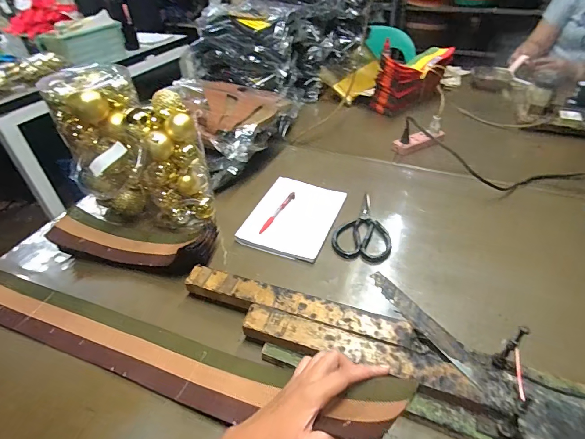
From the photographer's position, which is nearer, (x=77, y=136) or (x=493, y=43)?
(x=77, y=136)

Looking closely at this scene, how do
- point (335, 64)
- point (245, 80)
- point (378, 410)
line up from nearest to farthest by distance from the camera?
1. point (378, 410)
2. point (245, 80)
3. point (335, 64)

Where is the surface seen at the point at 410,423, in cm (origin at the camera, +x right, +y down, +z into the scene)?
(13.4, 23.3, 40.0)

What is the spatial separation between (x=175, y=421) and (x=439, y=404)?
31.0 centimetres

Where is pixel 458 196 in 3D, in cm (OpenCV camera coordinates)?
(34.4, -4.7, 72.6)

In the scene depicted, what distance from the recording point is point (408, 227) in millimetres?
650

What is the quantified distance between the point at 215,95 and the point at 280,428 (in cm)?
65.9

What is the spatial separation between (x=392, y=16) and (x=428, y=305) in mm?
2303

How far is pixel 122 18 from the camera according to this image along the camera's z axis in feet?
4.85

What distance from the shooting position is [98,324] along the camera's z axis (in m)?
0.53

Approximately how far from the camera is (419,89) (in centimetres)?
106.4

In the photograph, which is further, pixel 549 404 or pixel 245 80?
pixel 245 80

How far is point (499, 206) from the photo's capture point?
69.7cm

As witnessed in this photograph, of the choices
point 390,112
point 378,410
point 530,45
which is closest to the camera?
point 378,410

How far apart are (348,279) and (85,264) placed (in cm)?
44.9

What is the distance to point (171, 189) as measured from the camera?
0.61 m

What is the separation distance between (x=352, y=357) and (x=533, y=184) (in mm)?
610

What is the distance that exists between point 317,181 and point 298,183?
0.05 meters

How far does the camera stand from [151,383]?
1.489 ft

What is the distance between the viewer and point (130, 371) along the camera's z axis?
0.47 metres

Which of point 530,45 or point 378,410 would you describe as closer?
point 378,410

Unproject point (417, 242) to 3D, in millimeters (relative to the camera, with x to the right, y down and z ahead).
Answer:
(221, 42, 622)

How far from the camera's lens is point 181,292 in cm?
55.2
